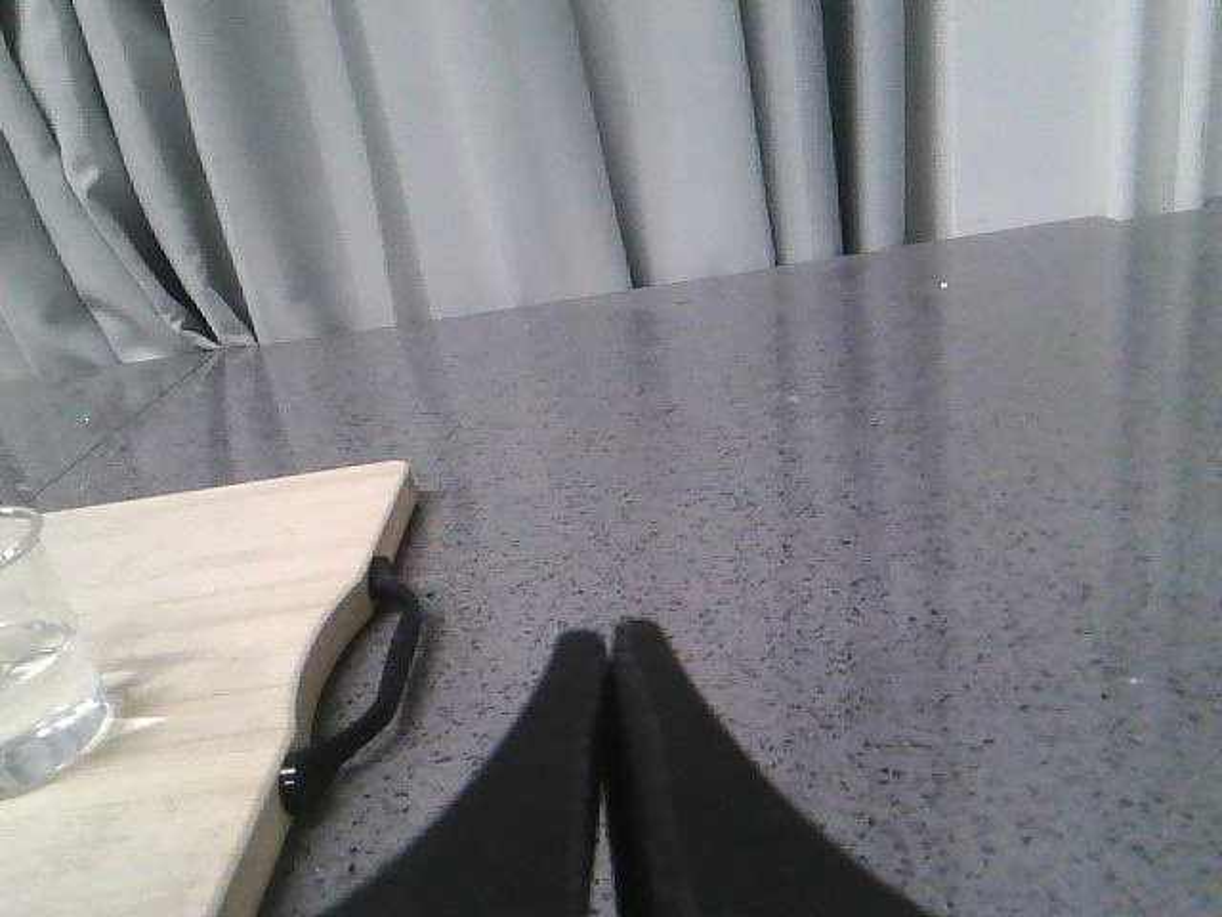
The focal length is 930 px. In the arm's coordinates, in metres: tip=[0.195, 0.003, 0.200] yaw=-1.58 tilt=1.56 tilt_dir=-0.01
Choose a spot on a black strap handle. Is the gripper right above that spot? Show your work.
Black strap handle: pixel (396, 677)
Where the gripper would land: below the image
Gap right in the image ≈ -0.076 m
Gap up in the image ≈ 0.130 m
Image right, in the arm's axes = (cos(yaw), sin(yaw)) = (cos(-1.58), sin(-1.58)) = (-0.009, -1.000)
Image up, in the arm's axes = (-sin(yaw), cos(yaw)) = (1.000, -0.009)
Move = gap right * image right + gap up * image up = -0.076 * (-0.009, -1.000) + 0.130 * (1.000, -0.009) = (0.131, 0.075) m
Goal = tip + move = (0.195, 0.003) + (0.131, 0.075) = (0.326, 0.078) m
Length of the move = sqrt(0.131^2 + 0.075^2) = 0.151 m
Lined up (within 0.02 m)? 0.151 >= 0.02, so no
